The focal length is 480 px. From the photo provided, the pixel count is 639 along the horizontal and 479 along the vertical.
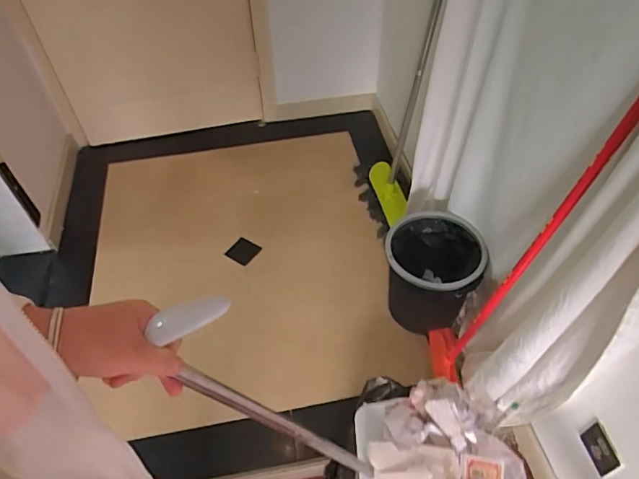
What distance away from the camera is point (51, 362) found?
0.346m

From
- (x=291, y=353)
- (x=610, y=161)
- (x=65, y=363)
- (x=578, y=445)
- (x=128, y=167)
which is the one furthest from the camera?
(x=128, y=167)

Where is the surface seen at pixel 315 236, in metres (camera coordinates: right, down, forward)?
(-0.013, -0.009, 1.710)

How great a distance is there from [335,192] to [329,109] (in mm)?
495

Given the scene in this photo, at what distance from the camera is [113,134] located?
7.066 ft

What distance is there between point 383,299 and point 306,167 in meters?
0.646

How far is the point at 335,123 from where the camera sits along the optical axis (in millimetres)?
2131

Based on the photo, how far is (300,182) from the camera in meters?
1.842

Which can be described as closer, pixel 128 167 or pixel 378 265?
pixel 378 265

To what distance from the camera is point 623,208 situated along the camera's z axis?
685 mm

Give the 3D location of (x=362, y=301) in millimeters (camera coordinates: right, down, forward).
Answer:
(140, 199, 1548)

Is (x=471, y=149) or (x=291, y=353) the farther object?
(x=291, y=353)

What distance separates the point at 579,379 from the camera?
3.104 feet

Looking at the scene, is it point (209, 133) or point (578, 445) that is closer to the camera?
point (578, 445)

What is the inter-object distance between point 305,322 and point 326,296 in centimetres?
11.2

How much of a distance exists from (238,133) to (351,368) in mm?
1249

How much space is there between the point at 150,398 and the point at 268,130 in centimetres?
133.9

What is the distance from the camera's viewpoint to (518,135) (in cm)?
101.4

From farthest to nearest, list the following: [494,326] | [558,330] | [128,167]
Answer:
1. [128,167]
2. [494,326]
3. [558,330]

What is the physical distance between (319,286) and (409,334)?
0.334 metres

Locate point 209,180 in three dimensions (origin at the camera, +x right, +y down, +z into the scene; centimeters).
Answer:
(-44.8, -23.9, 194.7)

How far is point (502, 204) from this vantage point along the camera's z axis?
1141 millimetres

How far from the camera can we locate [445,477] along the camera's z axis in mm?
804
